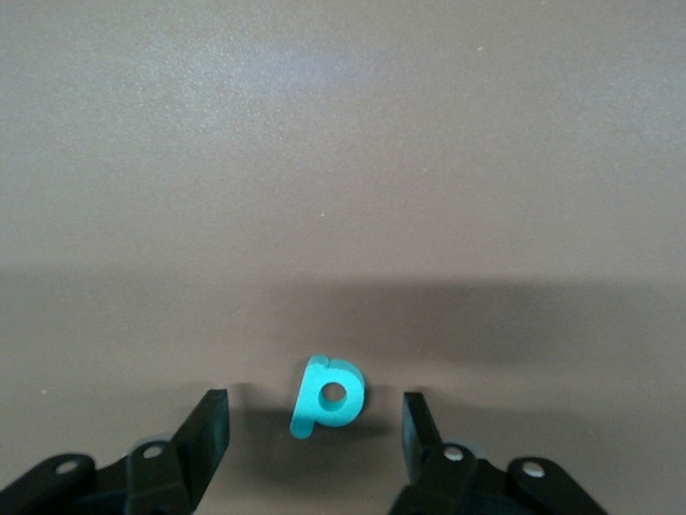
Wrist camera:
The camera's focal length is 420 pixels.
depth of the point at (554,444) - 16 cm.
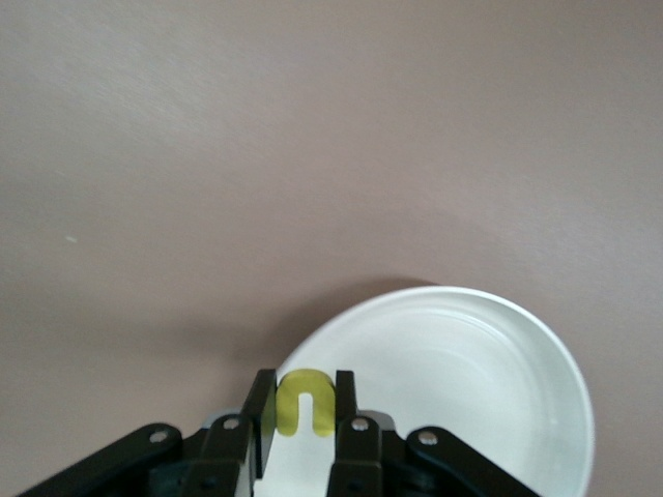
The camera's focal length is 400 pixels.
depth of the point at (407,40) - 22 cm.
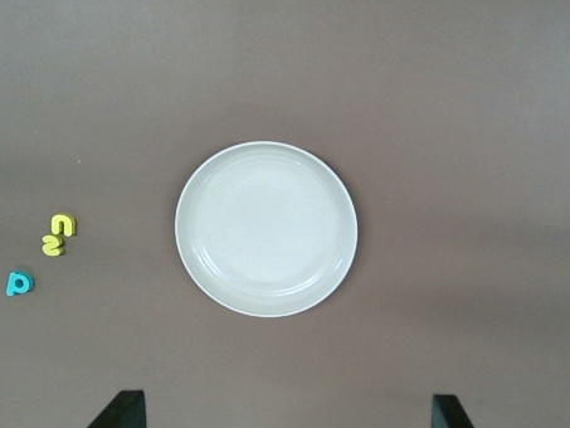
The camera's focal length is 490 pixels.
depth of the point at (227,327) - 59 cm.
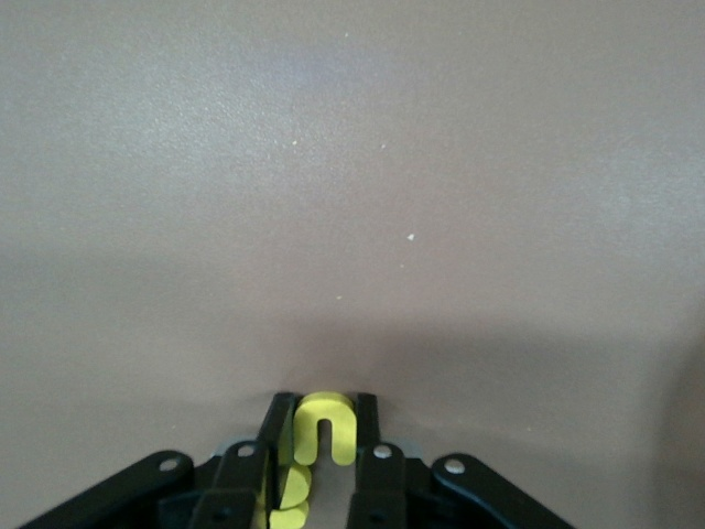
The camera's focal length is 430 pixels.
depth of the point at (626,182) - 15 cm.
